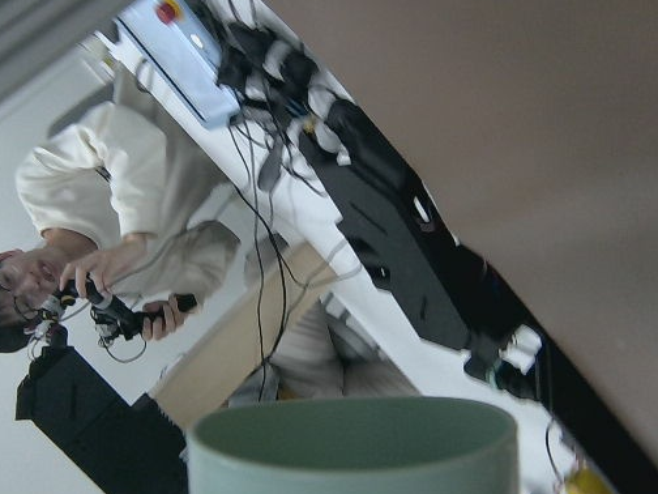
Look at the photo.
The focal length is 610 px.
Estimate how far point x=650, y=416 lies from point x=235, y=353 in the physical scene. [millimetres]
652 mm.

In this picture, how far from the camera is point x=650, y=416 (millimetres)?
586 mm.

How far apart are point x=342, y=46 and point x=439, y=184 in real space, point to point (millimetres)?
148 mm.

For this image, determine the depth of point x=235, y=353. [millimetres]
1044 mm.

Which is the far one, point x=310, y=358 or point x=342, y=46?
Point x=310, y=358.

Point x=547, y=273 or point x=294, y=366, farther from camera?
Point x=294, y=366.

